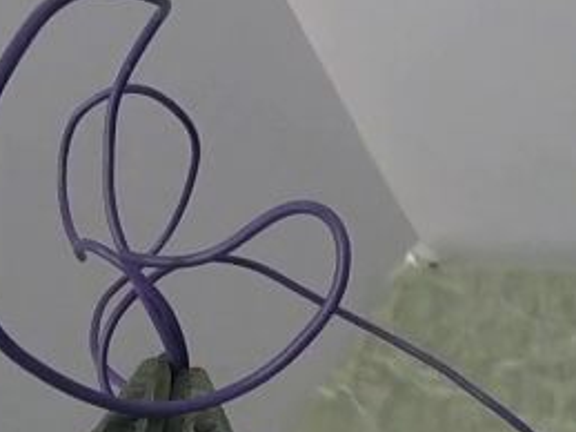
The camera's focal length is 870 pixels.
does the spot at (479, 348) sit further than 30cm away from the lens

Yes

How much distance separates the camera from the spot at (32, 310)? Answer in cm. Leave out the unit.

60.4

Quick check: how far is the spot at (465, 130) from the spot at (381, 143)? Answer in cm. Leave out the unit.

9.3

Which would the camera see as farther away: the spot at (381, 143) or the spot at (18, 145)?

spot at (381, 143)

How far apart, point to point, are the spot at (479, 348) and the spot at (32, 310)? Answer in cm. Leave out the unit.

36.4

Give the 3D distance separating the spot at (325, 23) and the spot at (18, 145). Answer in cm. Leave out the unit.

30.6

